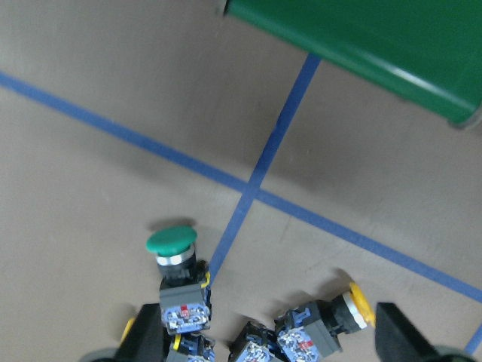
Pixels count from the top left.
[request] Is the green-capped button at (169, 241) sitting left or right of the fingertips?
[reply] left
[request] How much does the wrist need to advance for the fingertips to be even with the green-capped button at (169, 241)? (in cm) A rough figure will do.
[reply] 11
